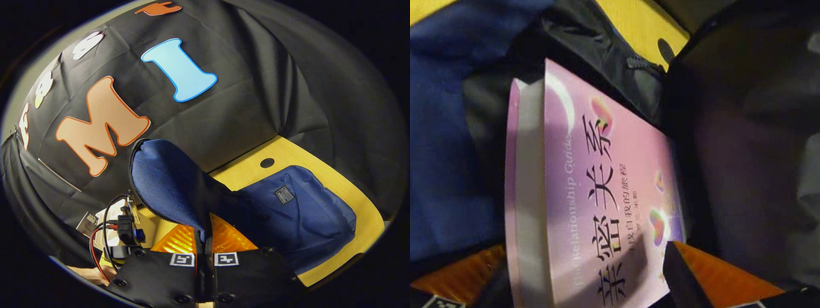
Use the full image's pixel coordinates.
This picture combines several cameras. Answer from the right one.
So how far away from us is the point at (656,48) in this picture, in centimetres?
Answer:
The camera is 37.2 cm from the point at (656,48).
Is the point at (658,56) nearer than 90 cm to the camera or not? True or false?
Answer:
True.
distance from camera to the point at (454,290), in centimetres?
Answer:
About 7.6 cm from the camera.
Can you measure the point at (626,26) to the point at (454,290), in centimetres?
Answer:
35.6 cm
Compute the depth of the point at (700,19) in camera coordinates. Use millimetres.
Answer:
Roughly 454 mm.
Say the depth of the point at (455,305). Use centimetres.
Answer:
Maybe 6.5 cm.
